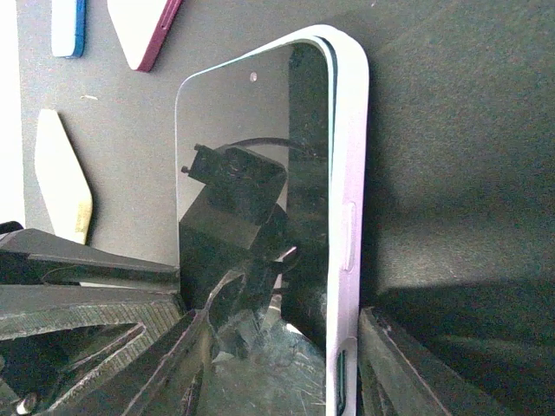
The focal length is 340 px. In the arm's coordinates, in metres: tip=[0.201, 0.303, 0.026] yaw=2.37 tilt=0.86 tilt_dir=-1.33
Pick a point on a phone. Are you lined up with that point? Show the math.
Phone: pixel (141, 22)
Spot straight below the gripper: (286, 326)
Gap right in the picture ≈ -0.111 m
Gap up in the picture ≈ 0.128 m
Picture right, in the arm's axes = (cos(yaw), sin(yaw)) = (cos(2.37), sin(2.37)) = (-0.717, 0.697)
Picture up, in the arm's axes = (-sin(yaw), cos(yaw)) = (-0.697, -0.717)
Move = gap right × picture right + gap up × picture up = -0.111 × (-0.717, 0.697) + 0.128 × (-0.697, -0.717) = (-0.010, -0.169) m
New position = tip + move = (0.201, 0.303) + (-0.010, -0.169) = (0.191, 0.134) m
Distance to move = √((-0.010)² + (-0.169)²) = 0.169 m
Lined up (within 0.02 m)? 0.169 ≥ 0.02, so no
